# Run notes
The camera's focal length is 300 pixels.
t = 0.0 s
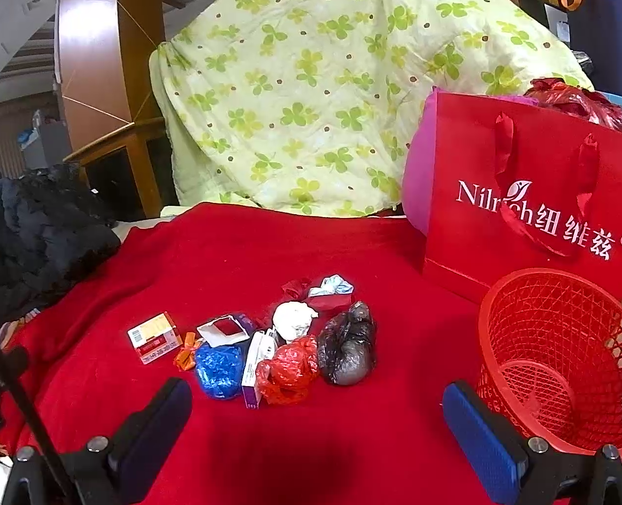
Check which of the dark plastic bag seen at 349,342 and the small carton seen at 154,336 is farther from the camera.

small carton

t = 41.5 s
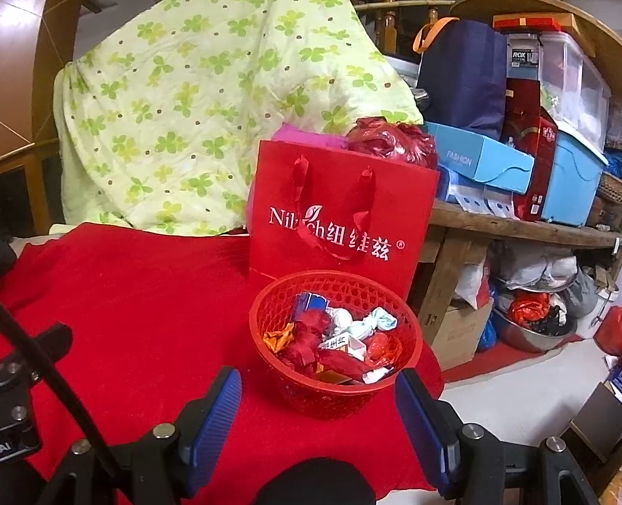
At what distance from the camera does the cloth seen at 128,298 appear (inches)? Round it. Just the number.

25

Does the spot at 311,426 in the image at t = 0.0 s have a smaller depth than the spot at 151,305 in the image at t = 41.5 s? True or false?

True.

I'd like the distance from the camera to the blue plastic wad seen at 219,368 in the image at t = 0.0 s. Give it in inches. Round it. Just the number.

13

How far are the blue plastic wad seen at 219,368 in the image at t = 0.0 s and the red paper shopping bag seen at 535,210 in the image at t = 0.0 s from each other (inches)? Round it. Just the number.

19

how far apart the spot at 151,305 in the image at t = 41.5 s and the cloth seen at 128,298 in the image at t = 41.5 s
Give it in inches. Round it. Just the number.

3

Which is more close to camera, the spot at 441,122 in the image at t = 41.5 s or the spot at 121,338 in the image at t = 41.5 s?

spot at 121,338 in the image at t = 41.5 s

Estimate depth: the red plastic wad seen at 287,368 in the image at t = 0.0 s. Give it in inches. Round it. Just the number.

13

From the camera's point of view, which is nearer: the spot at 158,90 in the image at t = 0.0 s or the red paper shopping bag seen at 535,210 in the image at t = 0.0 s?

red paper shopping bag seen at 535,210 in the image at t = 0.0 s

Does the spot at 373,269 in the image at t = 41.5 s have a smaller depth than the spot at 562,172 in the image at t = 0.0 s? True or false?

False.

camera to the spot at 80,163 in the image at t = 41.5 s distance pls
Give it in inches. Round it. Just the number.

39

